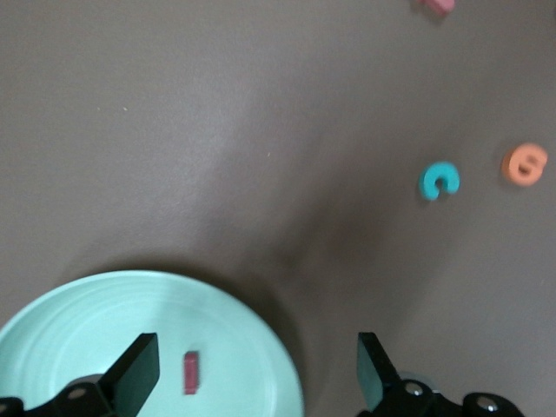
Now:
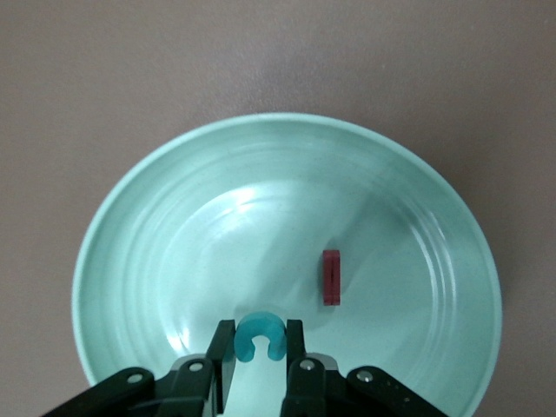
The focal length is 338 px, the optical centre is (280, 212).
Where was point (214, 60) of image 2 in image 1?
[107, 210]
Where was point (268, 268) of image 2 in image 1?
hidden
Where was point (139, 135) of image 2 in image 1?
[45, 260]
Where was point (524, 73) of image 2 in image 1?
[331, 233]
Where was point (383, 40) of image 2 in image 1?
[233, 205]
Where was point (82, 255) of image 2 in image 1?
out of view
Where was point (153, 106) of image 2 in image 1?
[58, 240]
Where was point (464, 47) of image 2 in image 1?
[290, 213]
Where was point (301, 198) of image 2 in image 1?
[169, 315]
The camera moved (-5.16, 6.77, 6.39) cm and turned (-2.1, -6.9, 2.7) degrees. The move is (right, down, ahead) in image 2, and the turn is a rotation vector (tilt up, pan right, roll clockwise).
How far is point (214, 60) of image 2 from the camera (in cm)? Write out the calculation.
In image 1: (107, 210)
Lens distortion: small
Corrected for the turn = (107, 210) rotated by (2.1, 6.9, -2.7) degrees = (155, 205)
Parallax in y = 205 - 60 = 145 px
Pixels from centre = 205 - 212 = -7 px
Depth = (focal length * move down - pixels from centre * move ahead) / parallax = (338 * 6.77 - (-7) * 6.39) / 145 = (2288.26 - (-44.73)) / 145 = 2332.99 / 145 = 16.1 cm
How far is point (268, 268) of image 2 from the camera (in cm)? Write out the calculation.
In image 1: hidden, so can't triangulate
Estimated depth ~ 16.8 cm
